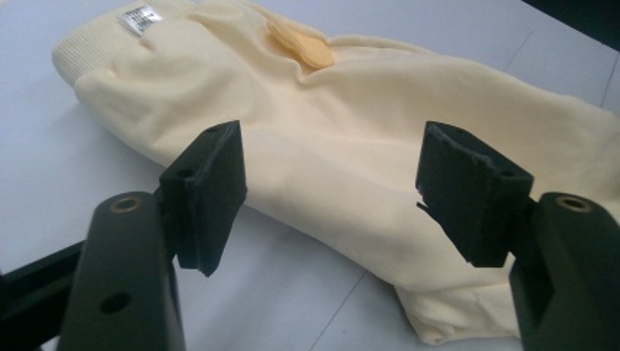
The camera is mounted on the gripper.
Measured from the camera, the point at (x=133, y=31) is 16.3 centimetres away.
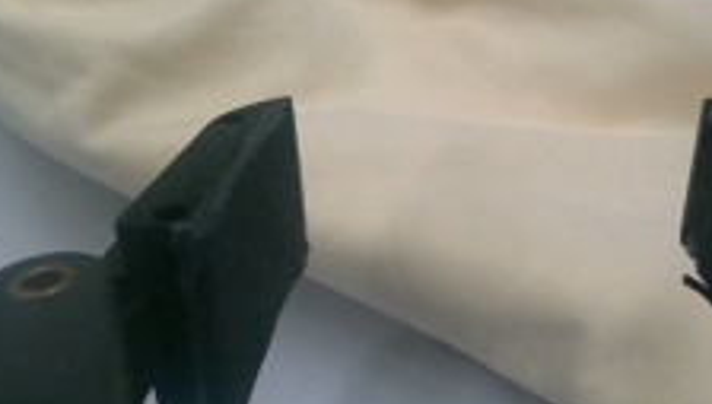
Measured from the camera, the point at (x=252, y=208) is 9.5 centimetres away.
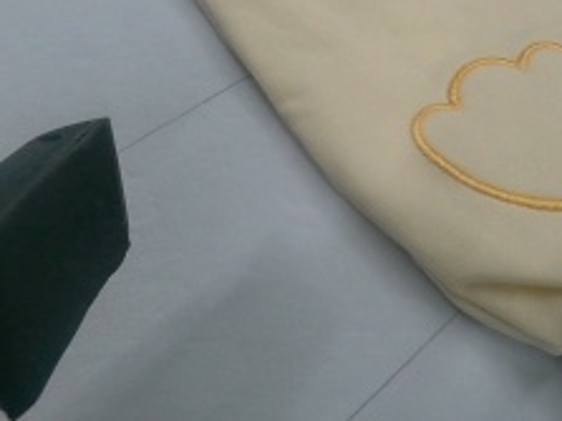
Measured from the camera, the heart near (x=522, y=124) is 14.7 centimetres away.
